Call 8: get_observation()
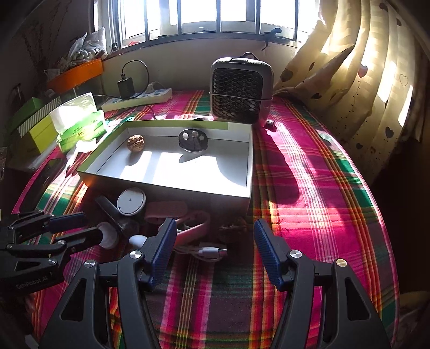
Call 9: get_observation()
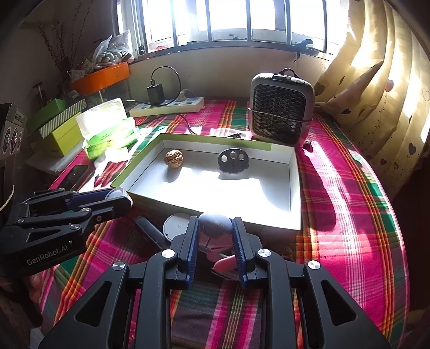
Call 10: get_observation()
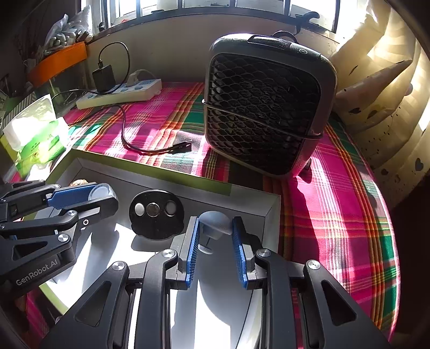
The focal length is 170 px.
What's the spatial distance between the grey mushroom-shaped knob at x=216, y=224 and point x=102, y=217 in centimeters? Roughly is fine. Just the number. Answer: 9
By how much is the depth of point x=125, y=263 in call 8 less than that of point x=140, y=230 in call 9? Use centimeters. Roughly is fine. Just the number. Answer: 10
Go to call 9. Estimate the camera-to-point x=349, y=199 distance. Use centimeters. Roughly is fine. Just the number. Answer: 19
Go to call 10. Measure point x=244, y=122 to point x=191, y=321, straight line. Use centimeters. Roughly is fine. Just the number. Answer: 16
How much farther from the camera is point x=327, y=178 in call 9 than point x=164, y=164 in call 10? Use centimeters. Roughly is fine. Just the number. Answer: 5
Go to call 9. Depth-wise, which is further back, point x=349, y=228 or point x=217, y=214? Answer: point x=349, y=228
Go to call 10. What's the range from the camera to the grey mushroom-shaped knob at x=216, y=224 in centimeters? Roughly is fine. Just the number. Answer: 11
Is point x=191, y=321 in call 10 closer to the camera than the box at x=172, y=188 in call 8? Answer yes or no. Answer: Yes
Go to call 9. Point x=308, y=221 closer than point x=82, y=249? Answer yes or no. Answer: No
